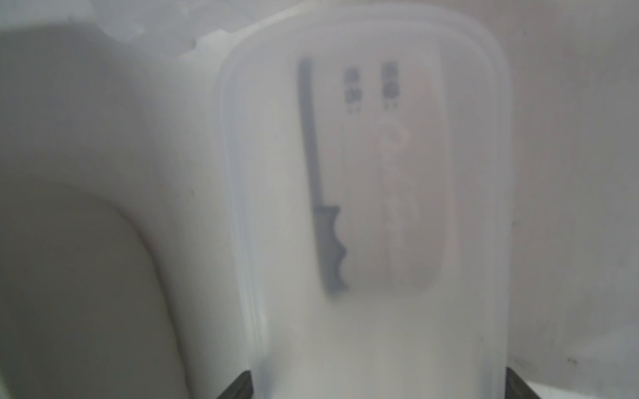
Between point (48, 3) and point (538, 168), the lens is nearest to point (538, 168).
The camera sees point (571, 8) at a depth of 2.7 inches.
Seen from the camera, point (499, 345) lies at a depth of 3.5 inches.
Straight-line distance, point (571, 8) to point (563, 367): 4.0 inches.
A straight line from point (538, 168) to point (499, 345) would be 2.3 inches long.
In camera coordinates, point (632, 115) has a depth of 2.6 inches.
